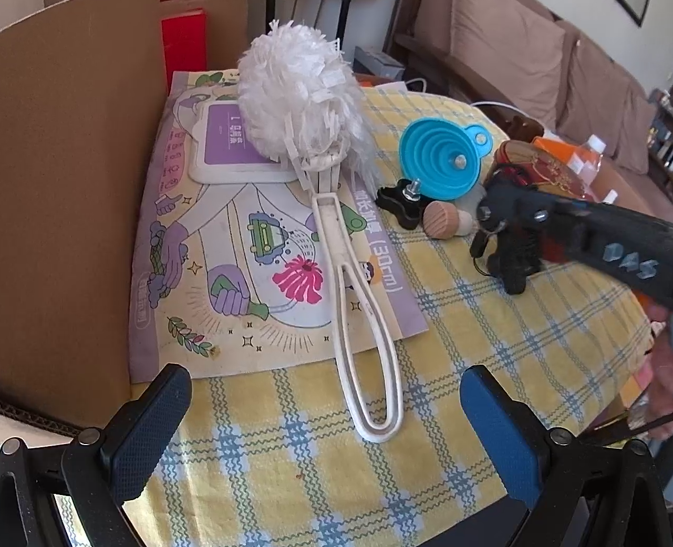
> How far away does the surface at x=302, y=63 sit from the point where this was shot? (in cm)
14.4 cm
> How far away does the surface at x=393, y=434 sit from the point where this was shot? (in cm)
12.2 cm
> How far away does the surface at x=62, y=366 sit from the point where this was shot? (in cm)
6.6 cm
